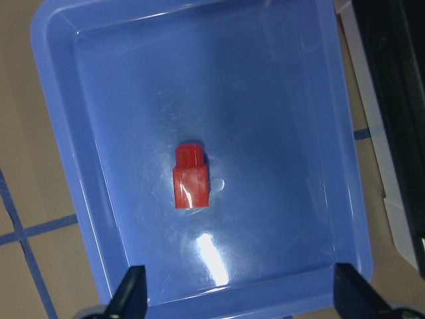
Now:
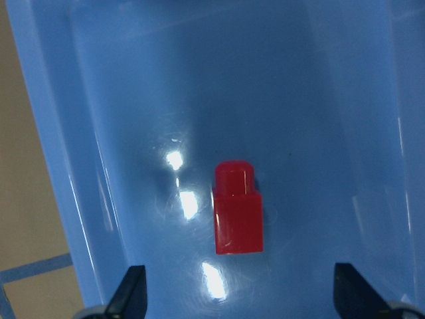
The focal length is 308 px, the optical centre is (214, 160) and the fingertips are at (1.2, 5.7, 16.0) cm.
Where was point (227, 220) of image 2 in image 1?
[181, 184]
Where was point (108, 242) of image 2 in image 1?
[104, 214]
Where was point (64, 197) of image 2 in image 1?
[73, 182]
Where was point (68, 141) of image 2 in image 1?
[74, 136]
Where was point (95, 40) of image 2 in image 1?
[93, 58]
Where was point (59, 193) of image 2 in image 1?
[69, 178]
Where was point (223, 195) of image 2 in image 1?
[179, 167]
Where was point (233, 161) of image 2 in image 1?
[187, 143]
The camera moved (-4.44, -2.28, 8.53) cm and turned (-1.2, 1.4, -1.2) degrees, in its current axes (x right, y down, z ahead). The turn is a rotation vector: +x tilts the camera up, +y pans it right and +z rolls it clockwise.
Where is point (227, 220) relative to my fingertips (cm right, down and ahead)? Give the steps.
Same point in image 1: (181, 184)
Lens distortion: small
Corrected for the turn = (181, 184) rotated by (1.2, -1.4, 1.2) degrees = (173, 177)
Disparity in x = 173 - 227 = -54 px
Pixels from centre = 173 - 214 = -41 px
Depth = (focal length × move right - pixels from centre × move ahead) / disparity = (308 × (-4.44) - (-41) × 8.53) / (-54) = (-1367.52 - (-349.73)) / (-54) = -1017.79 / (-54) = 18.8 cm
Right of the camera = (x - centre x) × depth / focal length = (227 - 214) × 18.8 / 308 = 0.8 cm
Down from the camera = (y - centre y) × depth / focal length = (220 - 160) × 18.8 / 308 = 3.7 cm
Offset = (right, down, depth) - fingertips = (0.8, 3.7, 18.8) - (1.2, 5.7, 16.0) = (-0.4, -2.0, 2.8) cm
Is that point where the fingertips would close? no
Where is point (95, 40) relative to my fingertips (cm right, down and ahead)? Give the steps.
Same point in image 1: (93, 58)
Lens distortion: small
Corrected for the turn = (93, 58) rotated by (1.2, -1.4, 1.2) degrees = (86, 47)
Disparity in x = 86 - 95 = -9 px, too small to triangulate
Estimated depth ≈ 20.6 cm
Right of the camera = (x - centre x) × depth / focal length = (95 - 214) × 20.6 / 308 = -8.0 cm
Down from the camera = (y - centre y) × depth / focal length = (40 - 160) × 20.6 / 308 = -8.0 cm
Offset = (right, down, depth) - fingertips = (-8.0, -8.0, 20.6) - (1.2, 5.7, 16.0) = (-9.2, -13.7, 4.6) cm
Is that point where the fingertips would close? no
